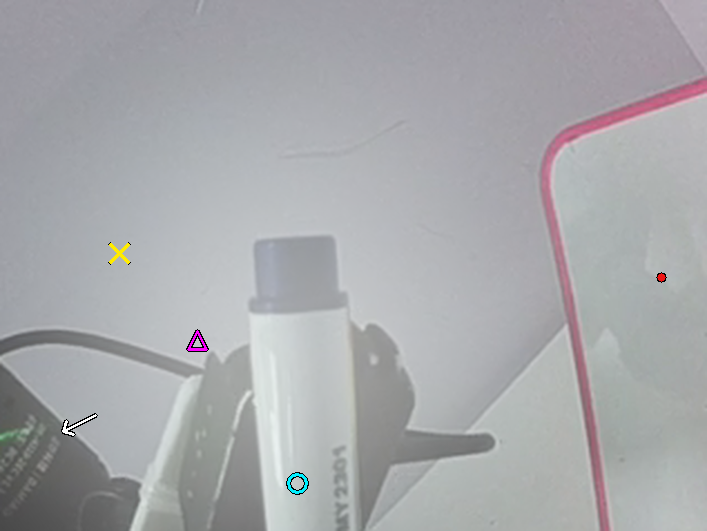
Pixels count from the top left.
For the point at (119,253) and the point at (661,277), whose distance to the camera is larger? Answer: The point at (119,253) is further away.
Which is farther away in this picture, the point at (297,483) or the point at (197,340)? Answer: It's the point at (197,340).
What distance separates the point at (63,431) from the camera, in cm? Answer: It's about 22.1 centimetres away.
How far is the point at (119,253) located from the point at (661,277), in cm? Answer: Looks like 46.5 centimetres.
